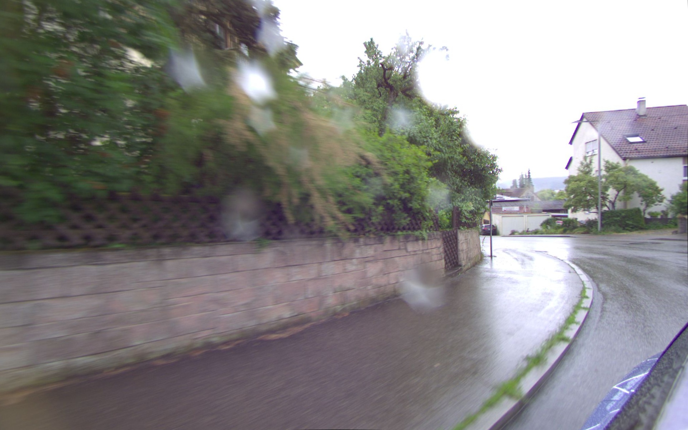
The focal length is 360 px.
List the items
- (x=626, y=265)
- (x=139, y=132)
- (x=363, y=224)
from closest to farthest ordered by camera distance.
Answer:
(x=139, y=132), (x=363, y=224), (x=626, y=265)

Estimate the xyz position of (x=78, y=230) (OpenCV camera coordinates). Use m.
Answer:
(-2.34, 0.17, 3.20)

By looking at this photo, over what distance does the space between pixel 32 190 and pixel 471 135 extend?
10034 millimetres

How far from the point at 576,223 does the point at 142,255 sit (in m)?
34.3

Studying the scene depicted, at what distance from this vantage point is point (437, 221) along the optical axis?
781 centimetres

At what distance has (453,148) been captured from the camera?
9537 millimetres

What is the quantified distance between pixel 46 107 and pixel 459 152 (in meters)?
9.33

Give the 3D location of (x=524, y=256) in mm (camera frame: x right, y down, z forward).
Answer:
(6476, 1552, 12482)

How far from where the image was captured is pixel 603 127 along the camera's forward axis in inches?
1230

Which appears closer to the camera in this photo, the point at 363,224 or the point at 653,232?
the point at 363,224

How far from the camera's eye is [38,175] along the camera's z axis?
322 centimetres

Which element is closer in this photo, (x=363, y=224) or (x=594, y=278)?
(x=363, y=224)

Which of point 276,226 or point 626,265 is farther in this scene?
point 626,265

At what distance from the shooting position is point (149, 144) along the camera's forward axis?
3666 millimetres

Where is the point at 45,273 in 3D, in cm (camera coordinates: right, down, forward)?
(-244, 50, 296)

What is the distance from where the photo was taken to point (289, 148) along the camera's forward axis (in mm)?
3144

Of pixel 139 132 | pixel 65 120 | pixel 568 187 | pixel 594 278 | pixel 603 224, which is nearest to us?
pixel 65 120

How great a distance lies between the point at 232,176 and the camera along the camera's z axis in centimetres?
422

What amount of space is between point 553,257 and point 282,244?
1104cm

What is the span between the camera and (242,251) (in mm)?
4089

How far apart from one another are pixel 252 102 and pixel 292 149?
3.40 feet

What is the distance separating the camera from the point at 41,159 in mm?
3173

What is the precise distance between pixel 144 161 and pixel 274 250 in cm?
172
